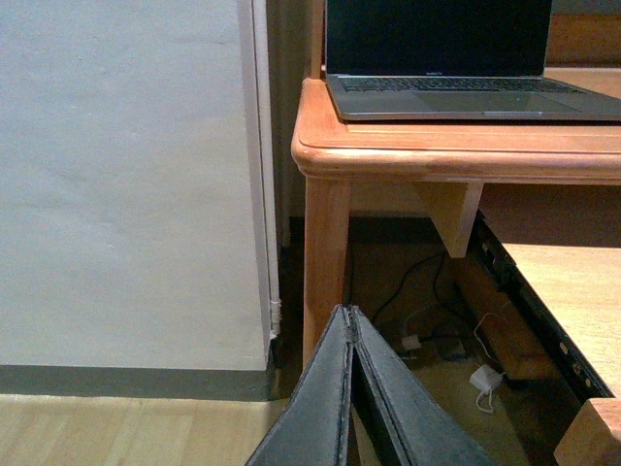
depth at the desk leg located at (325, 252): 35.0 cm
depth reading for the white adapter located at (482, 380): 97.5 cm
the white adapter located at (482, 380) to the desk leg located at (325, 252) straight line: 83.1 cm
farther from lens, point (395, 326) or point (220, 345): point (395, 326)
